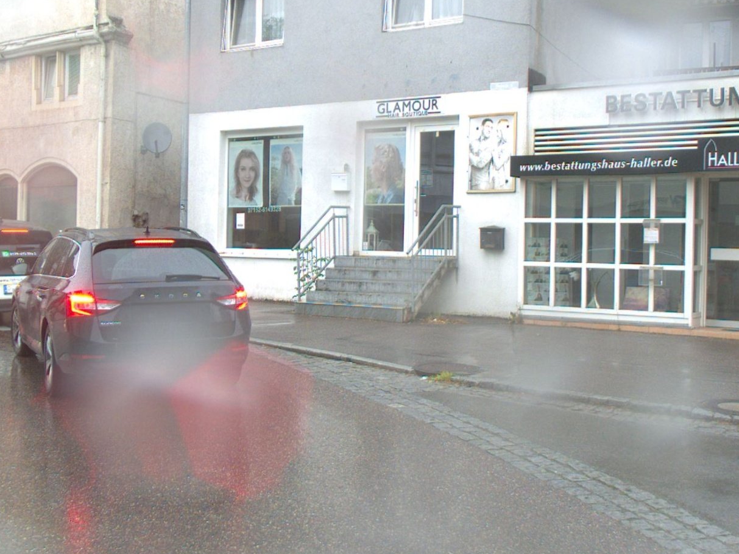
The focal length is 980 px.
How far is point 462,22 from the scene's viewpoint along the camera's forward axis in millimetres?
16944

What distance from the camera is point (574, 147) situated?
15840 mm

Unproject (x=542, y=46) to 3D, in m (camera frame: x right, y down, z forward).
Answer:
(2.91, -3.69, 16.48)

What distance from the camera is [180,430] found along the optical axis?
8.13 metres

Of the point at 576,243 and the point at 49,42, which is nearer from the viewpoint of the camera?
the point at 576,243

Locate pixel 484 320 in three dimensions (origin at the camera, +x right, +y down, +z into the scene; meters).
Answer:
(1.89, 0.68, 16.26)

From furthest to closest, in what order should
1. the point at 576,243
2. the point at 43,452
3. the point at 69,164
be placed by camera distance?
the point at 69,164 → the point at 576,243 → the point at 43,452

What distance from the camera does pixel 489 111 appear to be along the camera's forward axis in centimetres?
1655

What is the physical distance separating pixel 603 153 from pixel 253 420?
8793 mm

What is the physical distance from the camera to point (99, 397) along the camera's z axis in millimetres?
8257

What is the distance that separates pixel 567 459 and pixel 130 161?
1730 cm

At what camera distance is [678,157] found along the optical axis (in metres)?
14.2

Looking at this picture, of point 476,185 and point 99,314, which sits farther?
point 476,185

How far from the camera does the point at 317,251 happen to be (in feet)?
60.7

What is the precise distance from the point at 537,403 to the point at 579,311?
6.33 m

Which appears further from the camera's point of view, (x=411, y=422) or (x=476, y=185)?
(x=476, y=185)

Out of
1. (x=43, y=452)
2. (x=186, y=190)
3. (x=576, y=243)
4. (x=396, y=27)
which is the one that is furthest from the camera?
(x=186, y=190)

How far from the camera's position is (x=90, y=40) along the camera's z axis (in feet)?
72.5

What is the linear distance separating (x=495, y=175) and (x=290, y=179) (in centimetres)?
458

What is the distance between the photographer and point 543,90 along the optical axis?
52.8 ft

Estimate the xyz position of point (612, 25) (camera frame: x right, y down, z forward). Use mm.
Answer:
(4993, -4927, 20151)

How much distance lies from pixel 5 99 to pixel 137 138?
425cm

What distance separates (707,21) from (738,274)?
25.9 ft
